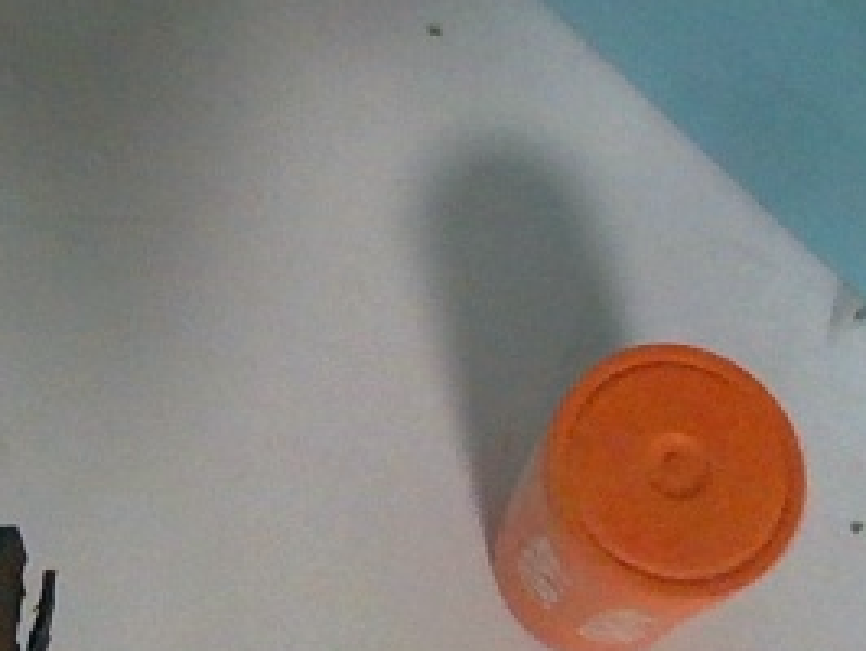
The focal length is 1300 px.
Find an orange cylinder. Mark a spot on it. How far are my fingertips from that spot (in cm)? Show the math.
Where the fingertips would meet: pixel (494, 534), depth ≈ 10.0 cm
Orange cylinder: pixel (656, 506), depth ≈ 22.0 cm
Ahead = object depth − fingertip depth = 22.0 − 10.0 = 12.0 cm
Right of the fingertips ≈ 3.7 cm
Down from the fingertips ≈ 2.2 cm
Total distance = √(ahead² + right² + down²) = √(12.0² + 3.7² + 2.2²) = 12.7 cm
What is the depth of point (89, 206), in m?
0.322
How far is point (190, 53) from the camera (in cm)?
34.3
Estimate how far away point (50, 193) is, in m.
0.323
